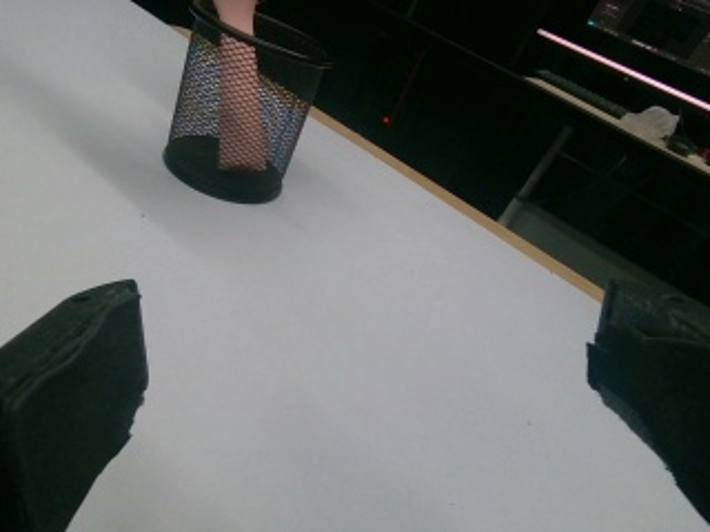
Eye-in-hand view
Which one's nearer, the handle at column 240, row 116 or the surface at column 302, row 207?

The handle at column 240, row 116.

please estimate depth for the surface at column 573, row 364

Roughly 31.7 centimetres.

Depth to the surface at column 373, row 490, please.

The depth is 17.8 centimetres.

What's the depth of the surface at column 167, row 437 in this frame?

About 16.1 centimetres.

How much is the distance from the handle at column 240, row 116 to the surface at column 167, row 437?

approx 18.6 centimetres

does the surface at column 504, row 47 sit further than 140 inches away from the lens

no

